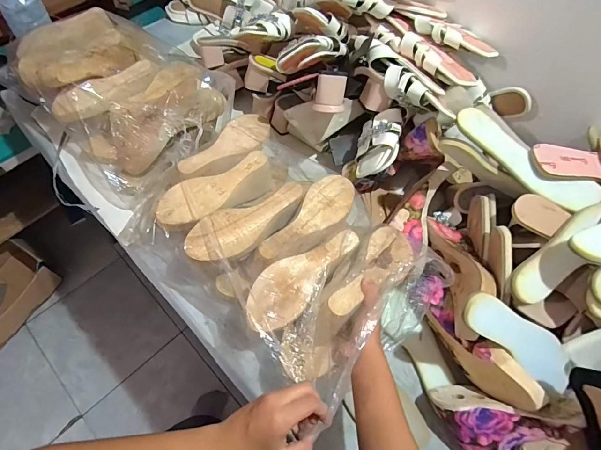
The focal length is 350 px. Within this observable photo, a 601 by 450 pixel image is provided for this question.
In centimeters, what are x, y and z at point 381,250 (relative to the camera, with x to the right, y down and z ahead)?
(11.6, 3.7, 53.9)

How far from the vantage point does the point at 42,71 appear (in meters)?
0.58

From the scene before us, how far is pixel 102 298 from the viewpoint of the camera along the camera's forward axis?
1.29m

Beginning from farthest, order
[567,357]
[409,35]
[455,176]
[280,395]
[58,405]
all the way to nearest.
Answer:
1. [58,405]
2. [455,176]
3. [409,35]
4. [567,357]
5. [280,395]

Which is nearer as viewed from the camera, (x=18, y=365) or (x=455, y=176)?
(x=455, y=176)

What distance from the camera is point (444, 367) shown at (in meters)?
0.58

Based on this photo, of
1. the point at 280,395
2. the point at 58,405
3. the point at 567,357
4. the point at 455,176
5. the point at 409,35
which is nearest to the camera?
the point at 280,395

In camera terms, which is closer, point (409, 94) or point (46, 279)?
point (409, 94)

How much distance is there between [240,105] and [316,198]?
37.1cm

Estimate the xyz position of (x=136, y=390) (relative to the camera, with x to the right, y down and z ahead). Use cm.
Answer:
(-57.2, 57.5, 116.4)

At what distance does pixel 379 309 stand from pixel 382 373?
8.0 centimetres

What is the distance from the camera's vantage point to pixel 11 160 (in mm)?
841

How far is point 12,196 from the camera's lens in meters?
1.20

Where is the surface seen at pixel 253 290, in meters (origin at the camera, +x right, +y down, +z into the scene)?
(-0.068, 0.092, 0.491)

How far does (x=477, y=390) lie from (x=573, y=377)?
0.12 m

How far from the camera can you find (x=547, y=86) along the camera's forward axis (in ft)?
2.24

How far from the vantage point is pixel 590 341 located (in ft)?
1.80

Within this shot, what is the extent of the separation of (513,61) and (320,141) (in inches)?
14.84

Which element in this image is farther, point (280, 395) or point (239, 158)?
point (239, 158)

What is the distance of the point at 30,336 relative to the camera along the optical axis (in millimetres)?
1178

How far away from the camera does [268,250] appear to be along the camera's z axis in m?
0.52

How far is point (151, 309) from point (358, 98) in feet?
3.46

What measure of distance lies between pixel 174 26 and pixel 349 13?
50.0 centimetres
